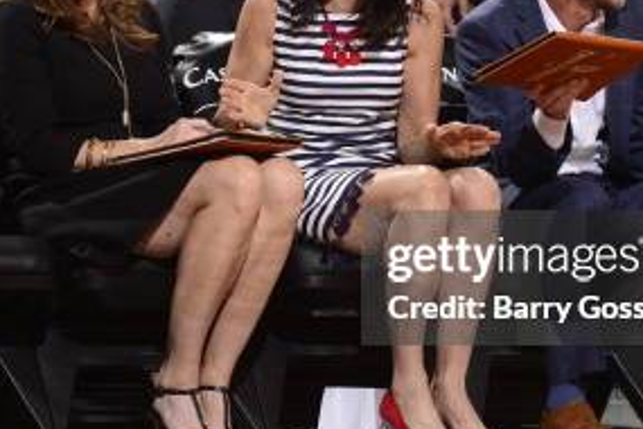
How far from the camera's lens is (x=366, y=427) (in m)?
13.5

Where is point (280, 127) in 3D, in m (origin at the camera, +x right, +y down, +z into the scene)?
(-0.11, -0.23, 13.91)

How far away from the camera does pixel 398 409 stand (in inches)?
512

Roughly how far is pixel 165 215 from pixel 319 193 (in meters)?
0.56

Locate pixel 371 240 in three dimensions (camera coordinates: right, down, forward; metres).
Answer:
(0.13, 0.07, 13.28)

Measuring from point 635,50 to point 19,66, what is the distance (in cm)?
177

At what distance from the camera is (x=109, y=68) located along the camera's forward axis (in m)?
13.6

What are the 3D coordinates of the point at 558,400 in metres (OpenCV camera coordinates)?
(0.60, 0.47, 13.26)

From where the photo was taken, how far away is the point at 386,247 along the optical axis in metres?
13.2

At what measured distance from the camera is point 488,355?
1384 centimetres

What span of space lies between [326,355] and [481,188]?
1014 mm

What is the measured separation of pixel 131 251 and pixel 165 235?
4.0 inches

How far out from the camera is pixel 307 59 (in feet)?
45.2

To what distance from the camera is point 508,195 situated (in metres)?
13.8

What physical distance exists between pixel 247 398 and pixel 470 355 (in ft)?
1.92

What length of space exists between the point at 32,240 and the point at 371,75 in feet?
3.76

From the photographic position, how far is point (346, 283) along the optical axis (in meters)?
13.5

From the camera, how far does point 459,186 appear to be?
1316 cm
